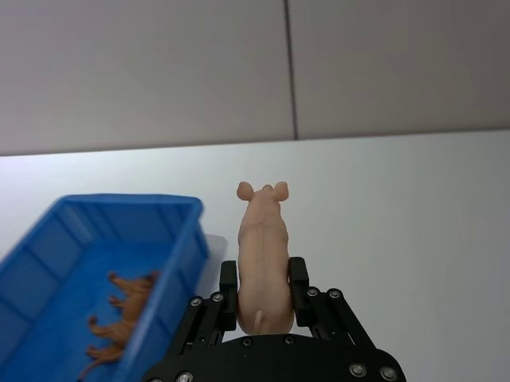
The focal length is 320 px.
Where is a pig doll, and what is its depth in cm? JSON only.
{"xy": [263, 255], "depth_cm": 16.1}
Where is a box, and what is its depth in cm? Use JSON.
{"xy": [49, 247], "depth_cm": 33.4}
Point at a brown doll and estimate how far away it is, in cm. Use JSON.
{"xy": [124, 314], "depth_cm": 29.3}
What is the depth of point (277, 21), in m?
0.404
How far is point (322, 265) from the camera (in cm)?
32.8
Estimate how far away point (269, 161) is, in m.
0.472
